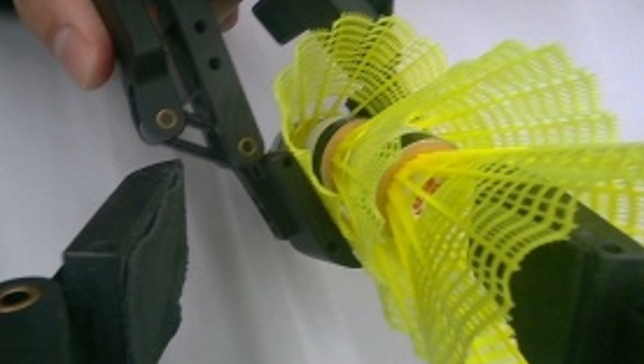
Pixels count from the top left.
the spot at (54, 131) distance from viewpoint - 20 centimetres.
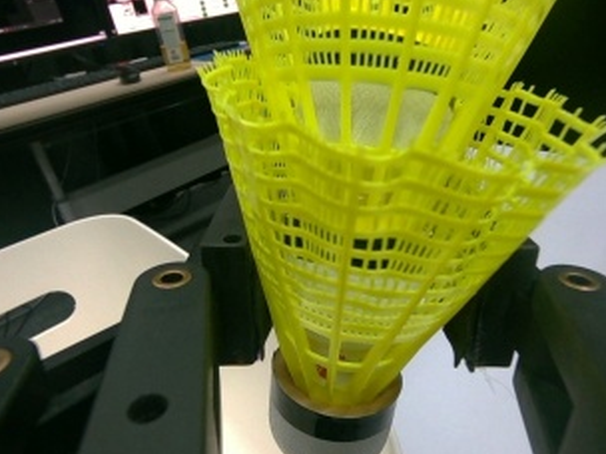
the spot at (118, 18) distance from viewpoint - 149 centimetres.
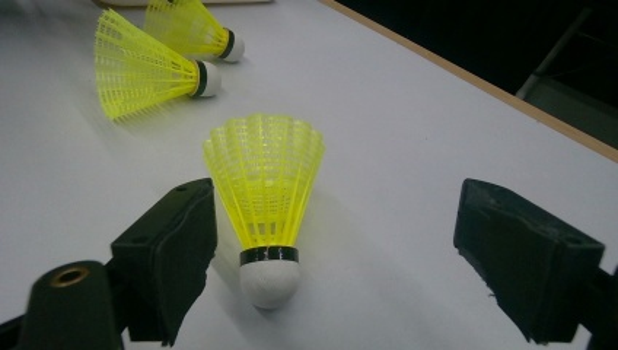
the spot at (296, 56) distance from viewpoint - 34 centimetres.
